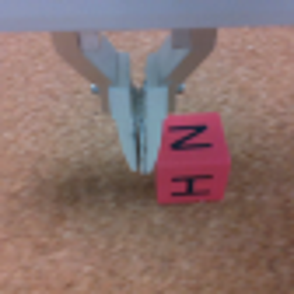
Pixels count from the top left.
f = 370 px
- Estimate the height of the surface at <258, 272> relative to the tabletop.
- 0.000 m
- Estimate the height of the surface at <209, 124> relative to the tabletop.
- 0.039 m
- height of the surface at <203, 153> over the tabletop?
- 0.038 m
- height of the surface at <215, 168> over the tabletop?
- 0.034 m
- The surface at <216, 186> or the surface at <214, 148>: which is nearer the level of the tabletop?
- the surface at <216, 186>
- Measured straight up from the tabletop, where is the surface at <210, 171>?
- 0.031 m
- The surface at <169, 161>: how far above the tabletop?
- 0.038 m
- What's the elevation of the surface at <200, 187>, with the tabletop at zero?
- 0.018 m
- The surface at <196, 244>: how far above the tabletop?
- 0.000 m
